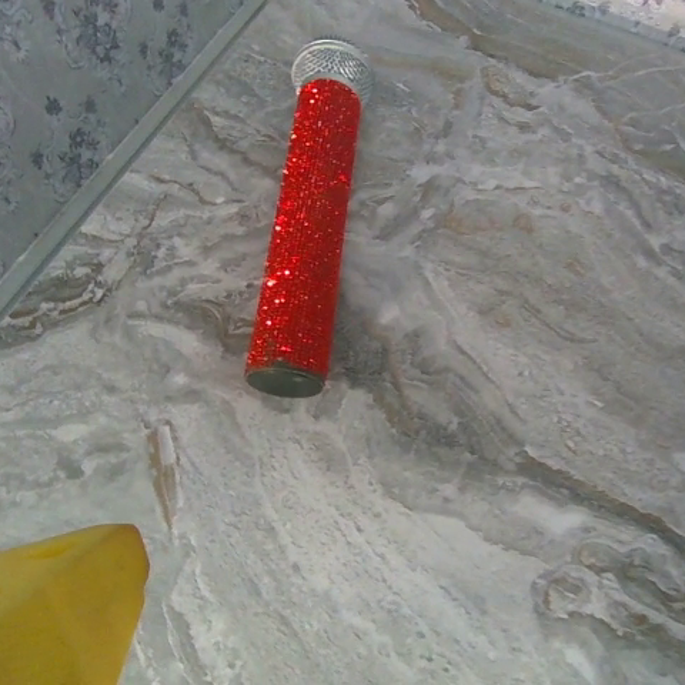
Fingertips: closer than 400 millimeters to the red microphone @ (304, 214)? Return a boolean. True
